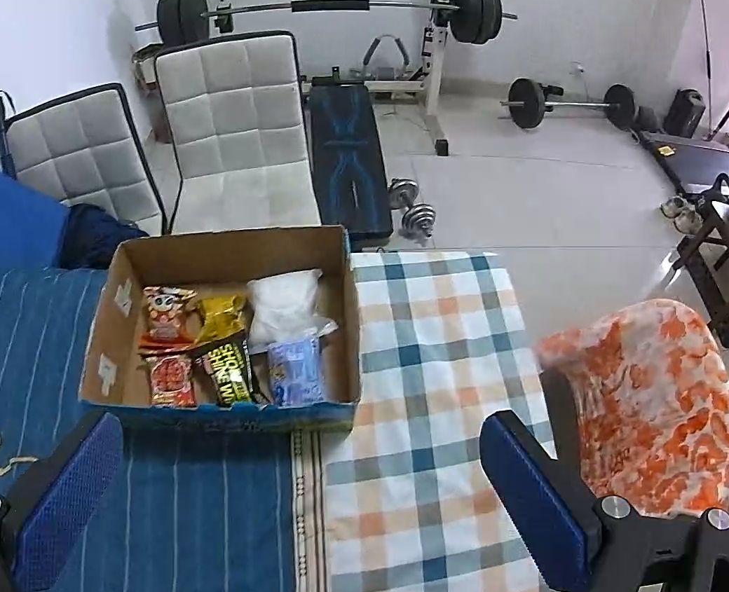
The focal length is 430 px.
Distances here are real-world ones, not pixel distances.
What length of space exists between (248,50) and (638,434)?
121.2 centimetres

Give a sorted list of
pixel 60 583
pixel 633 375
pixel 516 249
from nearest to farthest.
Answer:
pixel 60 583, pixel 633 375, pixel 516 249

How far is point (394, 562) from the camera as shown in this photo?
0.447 m

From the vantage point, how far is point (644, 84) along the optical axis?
221.3 cm

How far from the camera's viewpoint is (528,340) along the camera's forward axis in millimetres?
625

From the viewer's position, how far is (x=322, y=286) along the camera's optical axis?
0.645 meters

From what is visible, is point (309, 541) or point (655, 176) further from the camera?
point (655, 176)

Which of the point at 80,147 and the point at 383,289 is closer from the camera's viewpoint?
the point at 383,289

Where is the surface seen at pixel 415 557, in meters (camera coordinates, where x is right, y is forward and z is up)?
(0.072, 0.452, -0.313)

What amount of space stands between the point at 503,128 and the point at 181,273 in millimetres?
2054

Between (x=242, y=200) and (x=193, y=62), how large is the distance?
0.420 metres

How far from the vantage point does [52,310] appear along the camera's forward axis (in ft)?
1.925

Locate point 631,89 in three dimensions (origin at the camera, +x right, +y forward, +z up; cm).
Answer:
(184.6, 225.3, 133.7)

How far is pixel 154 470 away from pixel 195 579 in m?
0.155

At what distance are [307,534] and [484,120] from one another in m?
2.243

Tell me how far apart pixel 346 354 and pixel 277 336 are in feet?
0.326

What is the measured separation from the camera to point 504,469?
0.337 feet

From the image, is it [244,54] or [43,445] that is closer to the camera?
[43,445]

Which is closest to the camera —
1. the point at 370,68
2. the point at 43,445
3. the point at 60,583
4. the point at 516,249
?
the point at 60,583

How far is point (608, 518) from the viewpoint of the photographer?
71 millimetres

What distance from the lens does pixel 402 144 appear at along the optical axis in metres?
1.999

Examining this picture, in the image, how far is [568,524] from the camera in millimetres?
73

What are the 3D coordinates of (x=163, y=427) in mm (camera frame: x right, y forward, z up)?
(-252, 493, -171)
